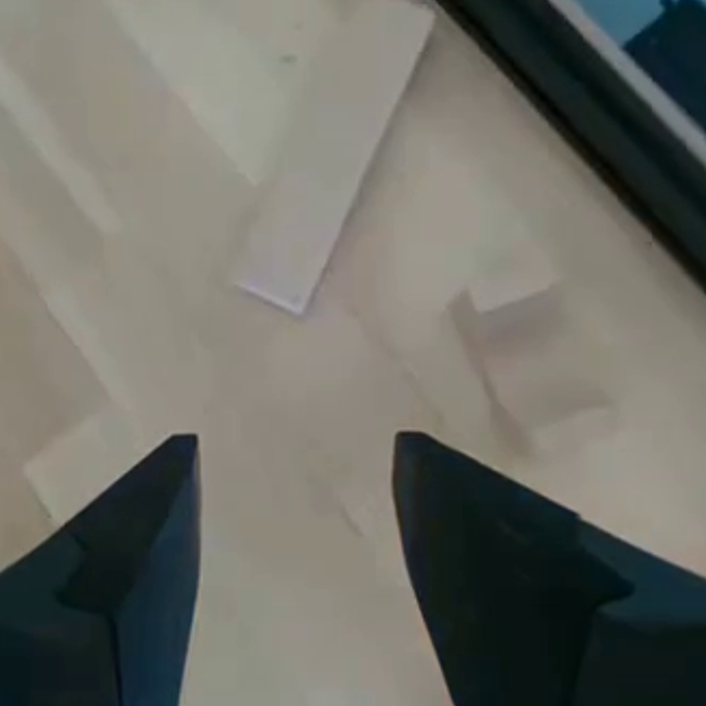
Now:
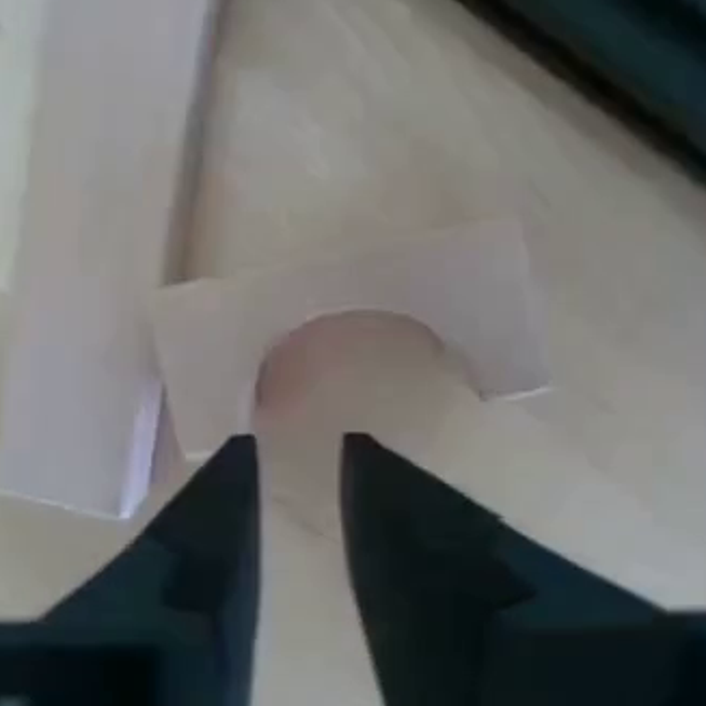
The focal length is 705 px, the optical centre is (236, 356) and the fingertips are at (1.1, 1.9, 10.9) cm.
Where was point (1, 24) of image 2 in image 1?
[295, 57]
